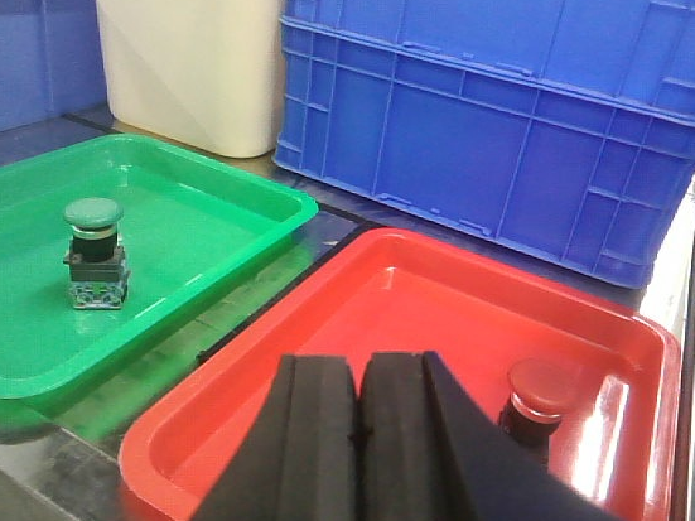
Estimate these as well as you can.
What's the front-to-back distance from the surface at column 241, row 462 to the red tray located at column 370, row 293, relative to the camera?
Answer: 42.9cm
the depth at the surface at column 292, row 27?
Answer: 62.1cm
Is the surface at column 136, row 256 nearer the camera than the surface at column 172, row 408 is? Answer yes or no.
Answer: no
